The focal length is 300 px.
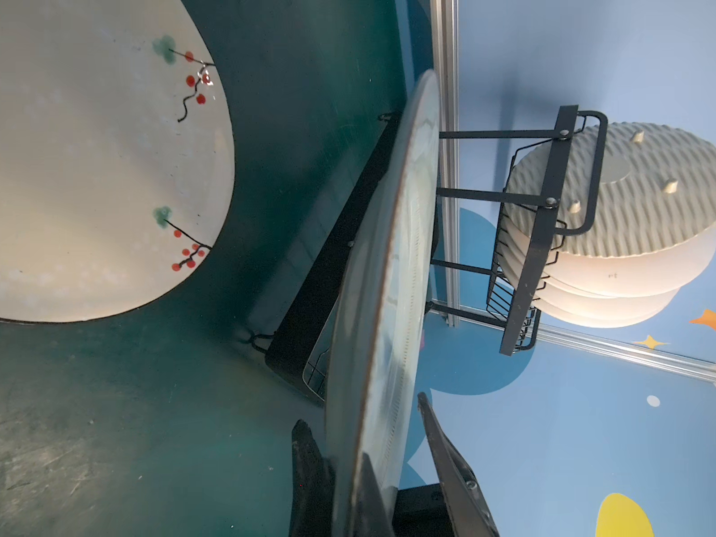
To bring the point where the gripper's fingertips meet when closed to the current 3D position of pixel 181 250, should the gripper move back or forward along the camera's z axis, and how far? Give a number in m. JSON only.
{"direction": "forward", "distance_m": 0.130}

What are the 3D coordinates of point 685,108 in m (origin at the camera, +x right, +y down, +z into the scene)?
(0.419, -0.190, 0.439)

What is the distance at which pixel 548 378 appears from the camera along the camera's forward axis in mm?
836

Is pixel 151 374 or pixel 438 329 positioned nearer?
pixel 151 374

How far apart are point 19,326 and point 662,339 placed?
110.6 cm

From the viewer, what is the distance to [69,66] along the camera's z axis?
0.518ft

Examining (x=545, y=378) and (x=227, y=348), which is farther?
(x=545, y=378)

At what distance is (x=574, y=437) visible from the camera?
75.3cm

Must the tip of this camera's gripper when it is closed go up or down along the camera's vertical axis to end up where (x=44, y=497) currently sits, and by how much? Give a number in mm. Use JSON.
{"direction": "down", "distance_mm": 79}

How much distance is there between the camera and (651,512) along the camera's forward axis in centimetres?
65.4

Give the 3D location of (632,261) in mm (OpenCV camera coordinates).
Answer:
(249, -4, 294)

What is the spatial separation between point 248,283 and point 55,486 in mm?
192

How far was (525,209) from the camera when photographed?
33.0cm

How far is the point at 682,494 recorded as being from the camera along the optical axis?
0.663 metres

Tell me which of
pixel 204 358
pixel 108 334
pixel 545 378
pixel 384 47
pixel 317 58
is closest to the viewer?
pixel 108 334

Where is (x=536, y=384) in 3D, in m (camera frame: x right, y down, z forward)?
(0.485, 0.300, 0.834)

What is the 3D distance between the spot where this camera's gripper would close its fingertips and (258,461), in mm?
339

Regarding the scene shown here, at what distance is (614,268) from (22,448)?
47.7 centimetres

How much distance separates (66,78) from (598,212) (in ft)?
1.338

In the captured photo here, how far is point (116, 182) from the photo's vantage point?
0.603ft

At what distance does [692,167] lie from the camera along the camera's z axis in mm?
300

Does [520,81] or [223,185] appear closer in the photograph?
[223,185]

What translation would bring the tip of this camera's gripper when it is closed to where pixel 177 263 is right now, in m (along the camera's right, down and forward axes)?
(-0.128, -0.062, 0.127)

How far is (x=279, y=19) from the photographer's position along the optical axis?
0.283 meters

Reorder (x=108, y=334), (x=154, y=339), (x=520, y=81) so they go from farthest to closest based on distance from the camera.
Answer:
1. (x=520, y=81)
2. (x=154, y=339)
3. (x=108, y=334)

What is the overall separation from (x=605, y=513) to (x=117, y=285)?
3.266 feet

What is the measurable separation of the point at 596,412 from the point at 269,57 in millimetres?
986
